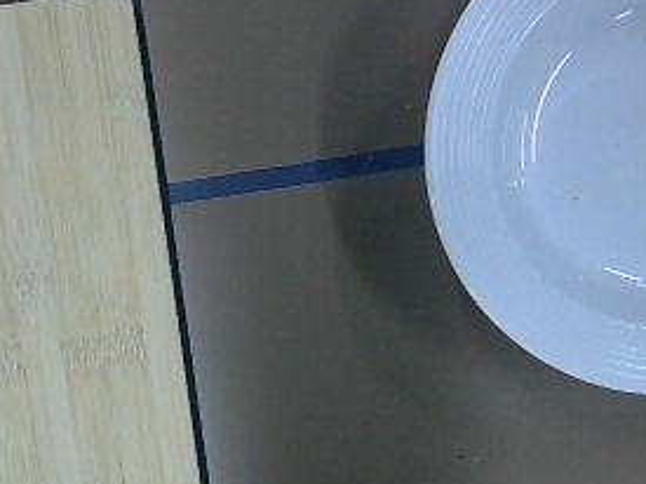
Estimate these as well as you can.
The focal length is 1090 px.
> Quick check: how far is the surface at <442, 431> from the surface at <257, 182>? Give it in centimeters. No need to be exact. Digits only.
15
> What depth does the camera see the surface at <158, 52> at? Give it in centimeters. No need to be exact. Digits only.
51
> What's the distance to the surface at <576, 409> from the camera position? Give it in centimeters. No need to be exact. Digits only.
54
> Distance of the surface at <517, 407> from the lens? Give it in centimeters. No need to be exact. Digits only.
53
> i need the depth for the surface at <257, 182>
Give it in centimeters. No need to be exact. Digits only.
51
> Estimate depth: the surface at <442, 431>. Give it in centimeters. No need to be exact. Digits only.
53
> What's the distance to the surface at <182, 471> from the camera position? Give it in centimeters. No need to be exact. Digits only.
51
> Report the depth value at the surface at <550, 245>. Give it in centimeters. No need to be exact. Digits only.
52
